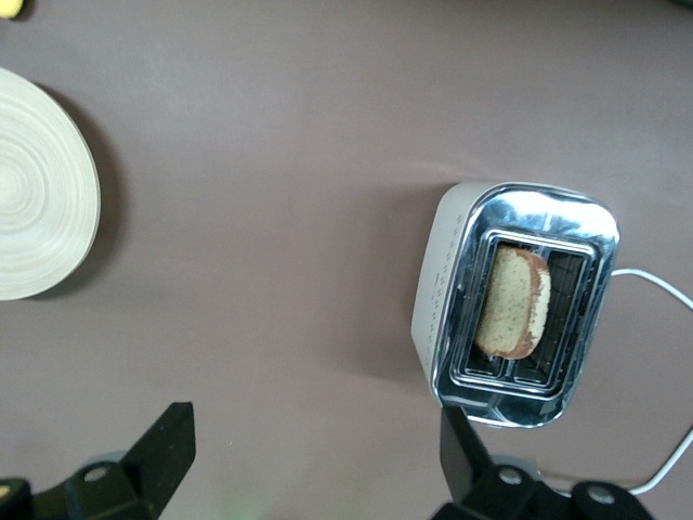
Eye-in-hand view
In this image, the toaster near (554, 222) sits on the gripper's right.
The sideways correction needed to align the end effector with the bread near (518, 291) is one hundred sixty-seven millimetres right.
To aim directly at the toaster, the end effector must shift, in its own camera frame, up.
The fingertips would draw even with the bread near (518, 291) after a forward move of two hundred nineteen millimetres.
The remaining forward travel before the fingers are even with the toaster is two hundred thirty-seven millimetres.
